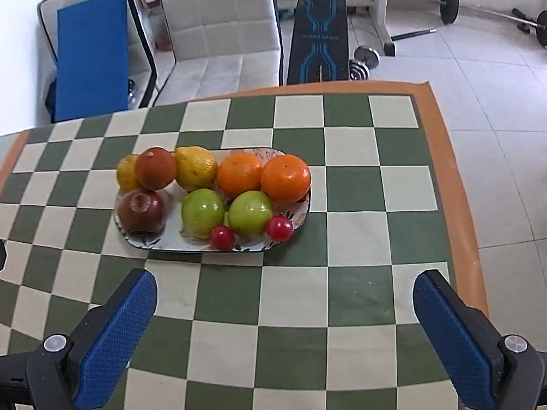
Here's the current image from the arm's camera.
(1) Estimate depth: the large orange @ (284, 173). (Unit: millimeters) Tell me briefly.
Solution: The camera sees the large orange @ (284, 173) at a depth of 404 mm.
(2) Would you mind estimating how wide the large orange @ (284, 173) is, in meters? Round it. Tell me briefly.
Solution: The span of the large orange @ (284, 173) from edge to edge is 0.06 m.
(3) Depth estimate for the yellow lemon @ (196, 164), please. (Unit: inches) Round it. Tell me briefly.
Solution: Relative to the camera, the yellow lemon @ (196, 164) sits at a depth of 17 in.
